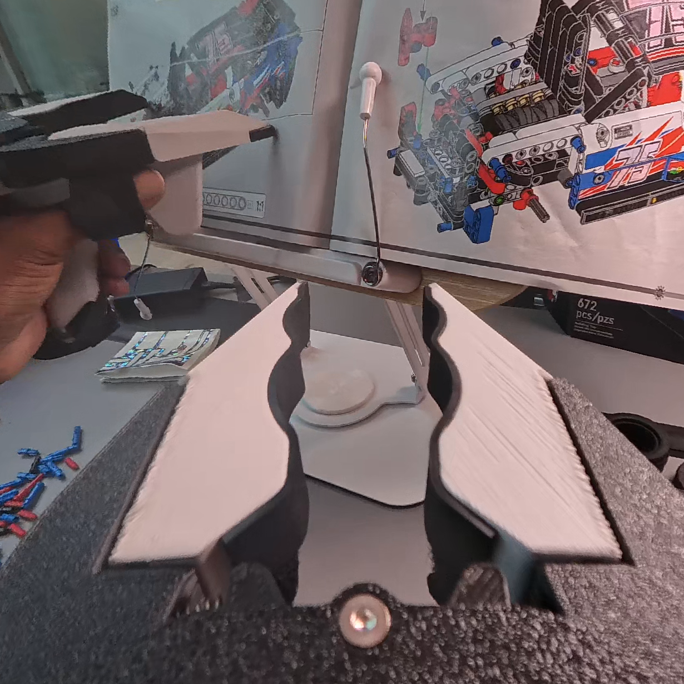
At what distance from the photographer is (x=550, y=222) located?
0.18 m

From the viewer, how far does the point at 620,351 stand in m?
0.39

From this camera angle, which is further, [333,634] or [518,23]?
[518,23]

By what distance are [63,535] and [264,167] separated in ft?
0.70

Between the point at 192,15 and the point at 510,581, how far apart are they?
0.34 meters

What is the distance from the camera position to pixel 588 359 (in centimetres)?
38.9

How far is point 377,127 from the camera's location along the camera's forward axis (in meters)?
0.20

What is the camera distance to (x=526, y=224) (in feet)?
0.59

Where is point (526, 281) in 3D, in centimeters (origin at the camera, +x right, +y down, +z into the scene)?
(8.0, -2.6, 18.6)

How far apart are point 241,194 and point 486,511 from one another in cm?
23.5

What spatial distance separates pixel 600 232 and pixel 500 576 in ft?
0.54

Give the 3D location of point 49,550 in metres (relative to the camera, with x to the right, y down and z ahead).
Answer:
(-0.040, 0.029, 0.066)

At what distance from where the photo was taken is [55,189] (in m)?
0.20

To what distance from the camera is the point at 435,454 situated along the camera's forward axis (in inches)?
3.06

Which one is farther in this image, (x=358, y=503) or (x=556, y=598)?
(x=358, y=503)

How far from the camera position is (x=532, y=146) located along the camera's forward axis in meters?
0.17

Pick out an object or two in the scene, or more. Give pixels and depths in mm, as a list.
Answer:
- black box (644,323): 366 mm
- sticker sheet (162,352): 488 mm
- white book stand (355,439): 349 mm
